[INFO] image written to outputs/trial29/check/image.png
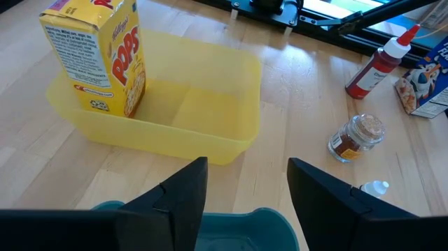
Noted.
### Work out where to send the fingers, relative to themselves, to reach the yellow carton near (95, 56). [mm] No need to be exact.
110 mm to the left, 48 mm up, 82 mm forward

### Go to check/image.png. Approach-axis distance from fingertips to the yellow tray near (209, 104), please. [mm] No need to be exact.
194 mm

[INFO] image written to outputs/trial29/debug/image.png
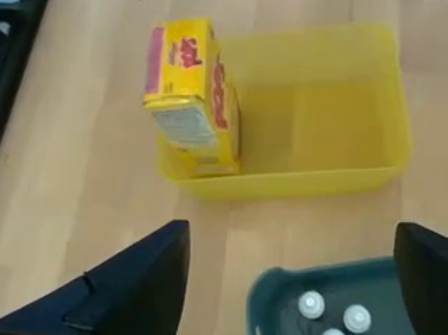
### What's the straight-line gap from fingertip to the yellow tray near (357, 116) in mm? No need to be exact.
309 mm

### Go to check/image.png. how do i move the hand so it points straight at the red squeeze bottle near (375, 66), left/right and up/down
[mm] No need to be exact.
199 mm to the right, 29 mm up

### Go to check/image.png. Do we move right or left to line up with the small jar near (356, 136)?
Right

